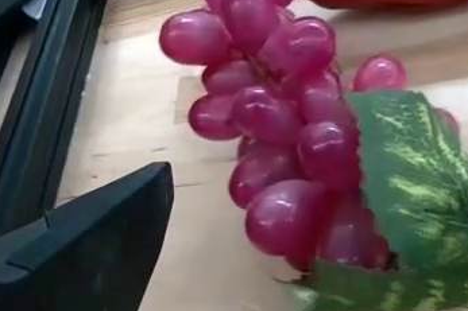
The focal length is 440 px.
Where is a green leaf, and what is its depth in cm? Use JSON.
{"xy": [421, 173], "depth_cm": 10.5}
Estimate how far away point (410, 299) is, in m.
0.102
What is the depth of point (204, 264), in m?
0.150
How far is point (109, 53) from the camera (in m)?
0.215
